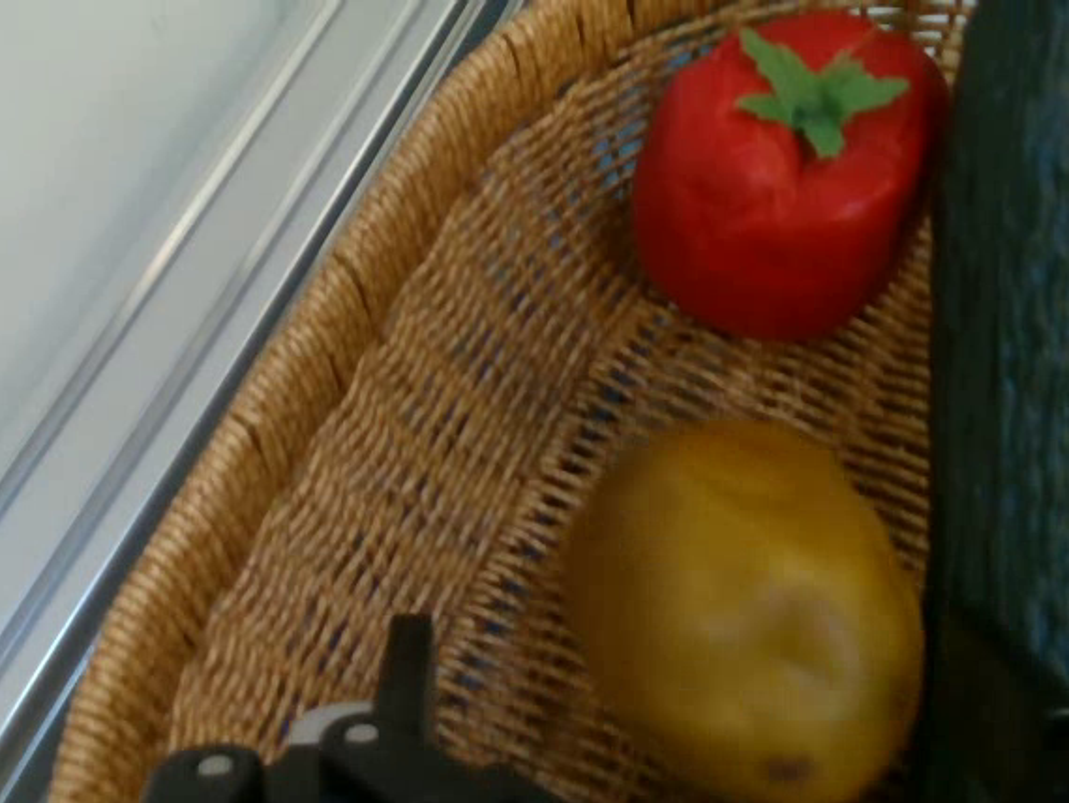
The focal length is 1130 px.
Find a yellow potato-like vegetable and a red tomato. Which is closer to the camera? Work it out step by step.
Yellow potato-like vegetable: at (747, 638), depth: about 20.7 cm
Red tomato: at (779, 167), depth: about 25.8 cm
Depths: 20.7 < 25.8
Closer to the camera: yellow potato-like vegetable
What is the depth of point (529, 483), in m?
0.29
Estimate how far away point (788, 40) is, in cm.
27.4
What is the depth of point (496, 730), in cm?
27.0
